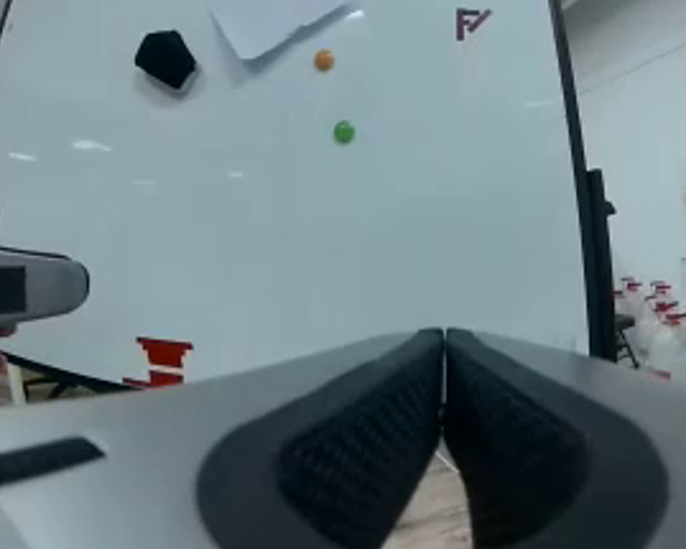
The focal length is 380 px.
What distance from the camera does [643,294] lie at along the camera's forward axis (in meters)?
2.155

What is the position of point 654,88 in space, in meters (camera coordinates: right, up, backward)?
(2.241, 1.220, -1.980)

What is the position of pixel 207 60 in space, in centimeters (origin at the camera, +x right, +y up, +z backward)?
(-23.6, 32.6, -56.6)

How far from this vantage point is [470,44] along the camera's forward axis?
482 millimetres

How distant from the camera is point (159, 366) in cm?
64.3

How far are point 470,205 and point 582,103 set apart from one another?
3.200 m

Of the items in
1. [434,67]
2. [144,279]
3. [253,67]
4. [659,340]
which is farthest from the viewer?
[659,340]

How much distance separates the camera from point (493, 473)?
94 millimetres

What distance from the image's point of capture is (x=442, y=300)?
0.539 metres

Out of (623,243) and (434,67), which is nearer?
(434,67)

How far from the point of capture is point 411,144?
52.0 centimetres

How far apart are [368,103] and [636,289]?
105.05 inches

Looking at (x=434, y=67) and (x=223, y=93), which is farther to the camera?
(x=223, y=93)

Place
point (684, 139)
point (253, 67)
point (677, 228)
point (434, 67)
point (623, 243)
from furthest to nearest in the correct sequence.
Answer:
point (623, 243), point (677, 228), point (684, 139), point (253, 67), point (434, 67)

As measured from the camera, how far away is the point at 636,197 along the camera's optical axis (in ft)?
7.693

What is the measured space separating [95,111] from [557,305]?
81.6cm

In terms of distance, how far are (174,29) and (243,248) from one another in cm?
39.3

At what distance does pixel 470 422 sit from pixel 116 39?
80.5 centimetres

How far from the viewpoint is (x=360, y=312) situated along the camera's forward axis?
0.563m

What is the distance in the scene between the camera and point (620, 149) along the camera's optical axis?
2.411 m

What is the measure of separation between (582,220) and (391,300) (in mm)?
296

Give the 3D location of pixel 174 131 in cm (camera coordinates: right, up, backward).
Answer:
(-27.7, 20.9, -58.9)

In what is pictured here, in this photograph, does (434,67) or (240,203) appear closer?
(434,67)
